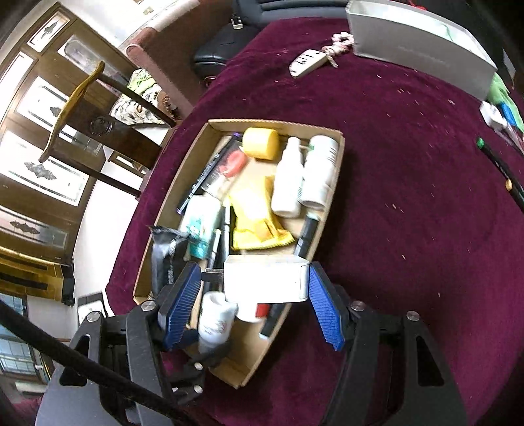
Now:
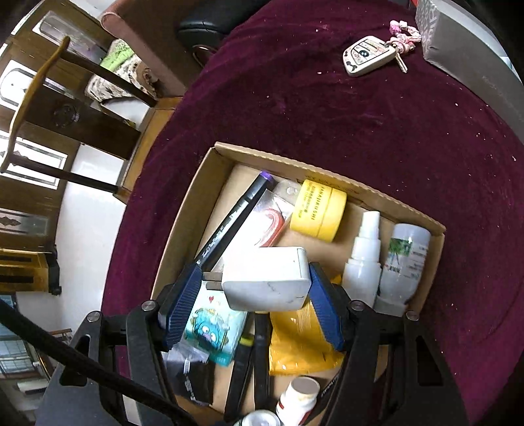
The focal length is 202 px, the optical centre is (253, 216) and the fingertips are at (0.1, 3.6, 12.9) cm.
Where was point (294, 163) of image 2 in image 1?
[250, 120]
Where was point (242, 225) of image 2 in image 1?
[222, 164]
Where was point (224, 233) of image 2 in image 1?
[210, 170]
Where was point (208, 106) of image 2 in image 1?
[207, 109]
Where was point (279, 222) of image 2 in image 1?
[242, 156]
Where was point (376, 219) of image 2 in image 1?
[297, 141]
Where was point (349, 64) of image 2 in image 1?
[292, 71]
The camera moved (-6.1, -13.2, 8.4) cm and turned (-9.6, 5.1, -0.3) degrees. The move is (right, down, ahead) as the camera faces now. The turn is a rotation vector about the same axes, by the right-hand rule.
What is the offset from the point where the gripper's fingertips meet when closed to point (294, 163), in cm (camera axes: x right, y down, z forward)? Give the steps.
Match in image 1: (250, 120)
Lens distortion: too large to triangulate
Estimated depth: about 14.2 cm
Right of the camera = (x - centre x) * depth / focal length = (294 - 253) * 14.2 / 202 = 2.9 cm
Down from the camera = (y - centre y) * depth / focal length = (163 - 216) * 14.2 / 202 = -3.7 cm
From the fingertips = (right, down, depth) - fingertips = (2.9, -3.7, 14.2) - (0.1, 3.6, 12.9) = (2.8, -7.3, 1.3) cm
Between the fingers? no
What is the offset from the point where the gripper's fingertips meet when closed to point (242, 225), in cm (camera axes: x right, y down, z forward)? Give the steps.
Match in image 1: (222, 164)
Lens distortion: small
With the camera's turn undone = (222, 164) rotated by (9.6, -5.1, 0.3) degrees = (201, 124)
Shift in y = 124 - 225 = -101 px
Pixels from centre = 124 - 216 = -92 px
Depth = (focal length * move down - pixels from centre * move ahead) / shift = (202 * (-13.2) - (-92) * 8.4) / (-101) = (-2666.4 - (-772.8)) / (-101) = -1893.6 / (-101) = 18.7 cm
Right of the camera = (x - centre x) * depth / focal length = (242 - 253) * 18.7 / 202 = -1.0 cm
Down from the camera = (y - centre y) * depth / focal length = (225 - 216) * 18.7 / 202 = 0.8 cm
From the fingertips = (right, down, depth) - fingertips = (-1.0, 0.8, 18.7) - (0.1, 3.6, 12.9) = (-1.1, -2.8, 5.8) cm
Between the fingers? no
